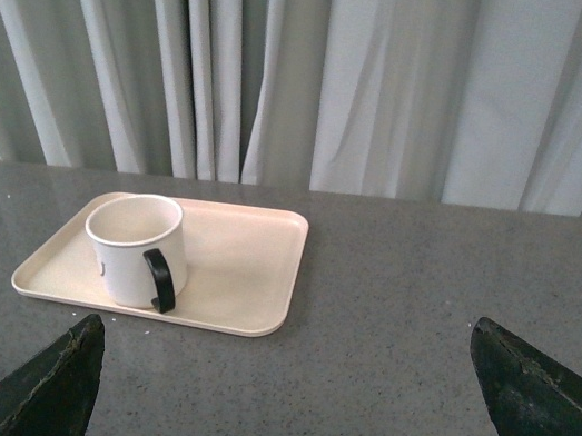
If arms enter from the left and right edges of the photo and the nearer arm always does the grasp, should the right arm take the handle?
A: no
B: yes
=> A: no
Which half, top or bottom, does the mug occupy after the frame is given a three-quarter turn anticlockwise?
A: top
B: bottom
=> A: top
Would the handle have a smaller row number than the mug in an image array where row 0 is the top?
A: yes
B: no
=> B: no
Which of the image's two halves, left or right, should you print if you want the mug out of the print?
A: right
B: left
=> A: right
